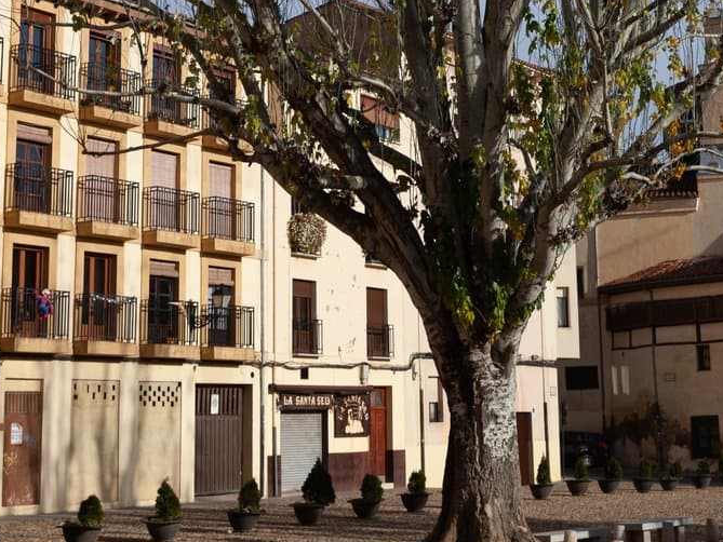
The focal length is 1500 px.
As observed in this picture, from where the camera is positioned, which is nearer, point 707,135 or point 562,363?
point 707,135

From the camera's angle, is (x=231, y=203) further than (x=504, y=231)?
Yes

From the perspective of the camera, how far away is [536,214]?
16.2 m

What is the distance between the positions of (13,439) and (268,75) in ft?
52.9

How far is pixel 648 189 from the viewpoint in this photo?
17.3 metres

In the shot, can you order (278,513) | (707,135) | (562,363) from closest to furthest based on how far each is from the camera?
(707,135)
(278,513)
(562,363)

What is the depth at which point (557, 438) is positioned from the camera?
4295 centimetres

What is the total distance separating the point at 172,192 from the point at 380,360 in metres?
7.83

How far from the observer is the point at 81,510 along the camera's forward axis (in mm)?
20569

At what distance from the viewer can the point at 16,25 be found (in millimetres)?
29792

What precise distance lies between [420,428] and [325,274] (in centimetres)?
506

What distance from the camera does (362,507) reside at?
89.0 feet

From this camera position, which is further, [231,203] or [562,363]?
[562,363]

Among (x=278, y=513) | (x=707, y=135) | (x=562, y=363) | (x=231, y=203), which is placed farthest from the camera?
(x=562, y=363)

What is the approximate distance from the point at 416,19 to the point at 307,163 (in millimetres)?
2036

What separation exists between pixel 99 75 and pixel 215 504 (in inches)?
372

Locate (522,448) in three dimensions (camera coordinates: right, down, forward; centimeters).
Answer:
(438, 480, 4077)

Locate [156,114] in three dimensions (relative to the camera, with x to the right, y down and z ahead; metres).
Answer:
(-4.41, -3.41, 33.10)

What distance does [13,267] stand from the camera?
31075 mm

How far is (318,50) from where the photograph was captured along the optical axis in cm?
1737

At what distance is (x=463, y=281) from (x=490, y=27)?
2803mm

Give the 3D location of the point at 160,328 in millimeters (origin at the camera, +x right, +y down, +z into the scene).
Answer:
(-4287, 1211, 33398)

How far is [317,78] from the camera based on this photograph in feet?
54.4
